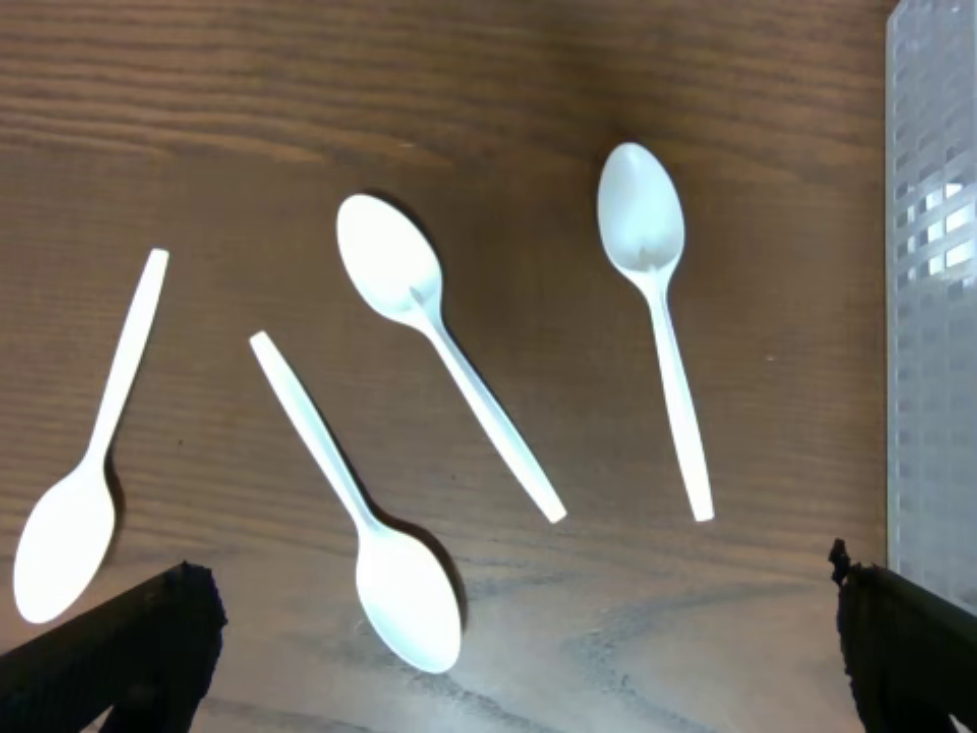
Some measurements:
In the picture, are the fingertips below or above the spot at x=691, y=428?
below

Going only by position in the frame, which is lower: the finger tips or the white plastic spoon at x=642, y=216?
the finger tips

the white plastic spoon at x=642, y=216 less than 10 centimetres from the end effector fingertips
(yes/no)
no

